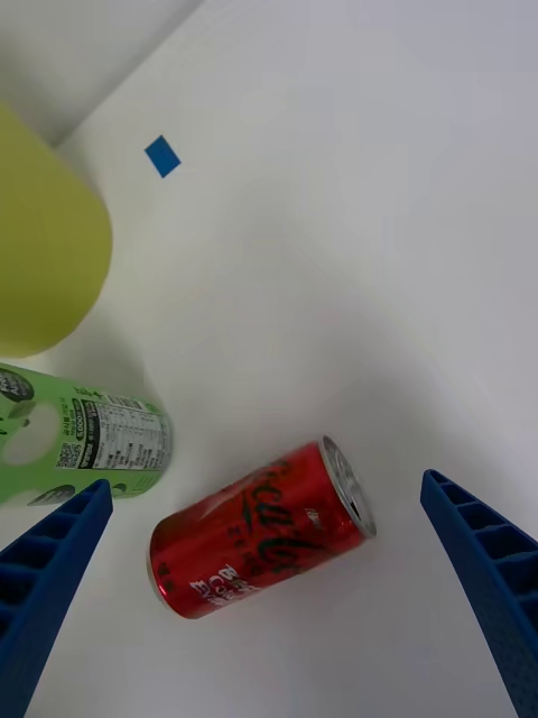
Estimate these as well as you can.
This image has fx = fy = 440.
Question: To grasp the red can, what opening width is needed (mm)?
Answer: My estimate is 49 mm.

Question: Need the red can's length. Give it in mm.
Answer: Roughly 111 mm.

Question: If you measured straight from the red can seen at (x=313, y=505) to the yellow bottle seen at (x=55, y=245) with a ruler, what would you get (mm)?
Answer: 236 mm

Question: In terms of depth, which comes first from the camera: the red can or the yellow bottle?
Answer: Closer: the red can

